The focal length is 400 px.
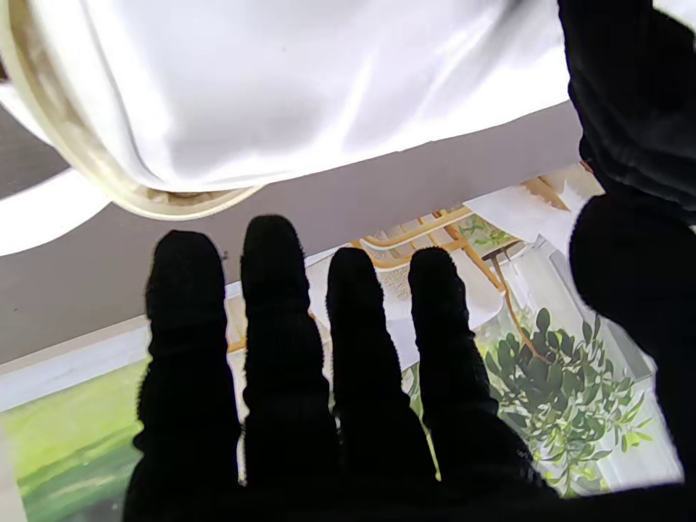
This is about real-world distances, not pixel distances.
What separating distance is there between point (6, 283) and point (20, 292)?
21mm

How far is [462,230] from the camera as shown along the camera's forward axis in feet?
2.493

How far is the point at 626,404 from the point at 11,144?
3.108ft

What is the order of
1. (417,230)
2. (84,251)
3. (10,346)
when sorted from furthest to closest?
(417,230), (10,346), (84,251)

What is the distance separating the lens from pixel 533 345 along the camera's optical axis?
2.401ft

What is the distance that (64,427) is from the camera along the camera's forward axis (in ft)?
1.592

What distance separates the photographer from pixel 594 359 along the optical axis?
752mm

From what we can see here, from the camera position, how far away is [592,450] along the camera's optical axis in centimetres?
70.0

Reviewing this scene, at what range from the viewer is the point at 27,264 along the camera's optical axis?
285 millimetres

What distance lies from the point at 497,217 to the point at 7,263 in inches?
29.12

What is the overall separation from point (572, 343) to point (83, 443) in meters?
0.801

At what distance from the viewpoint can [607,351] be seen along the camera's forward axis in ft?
2.509

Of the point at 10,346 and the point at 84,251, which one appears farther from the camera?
the point at 10,346

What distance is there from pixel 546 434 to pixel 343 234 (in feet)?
1.719

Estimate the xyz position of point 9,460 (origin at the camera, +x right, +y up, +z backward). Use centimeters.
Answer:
(-38.0, -22.4, -45.8)

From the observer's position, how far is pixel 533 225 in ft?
2.615

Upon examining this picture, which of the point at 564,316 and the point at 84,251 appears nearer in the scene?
the point at 84,251

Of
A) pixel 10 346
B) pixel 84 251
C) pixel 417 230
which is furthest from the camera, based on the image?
pixel 417 230

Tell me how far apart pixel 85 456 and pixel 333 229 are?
15.85 inches

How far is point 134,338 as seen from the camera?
54.0 centimetres

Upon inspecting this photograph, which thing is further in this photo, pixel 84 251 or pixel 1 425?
pixel 1 425

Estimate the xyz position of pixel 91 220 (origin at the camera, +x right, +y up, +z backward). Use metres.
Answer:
(-0.172, 0.028, -0.272)

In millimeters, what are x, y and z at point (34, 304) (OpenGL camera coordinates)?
(-263, -36, -342)
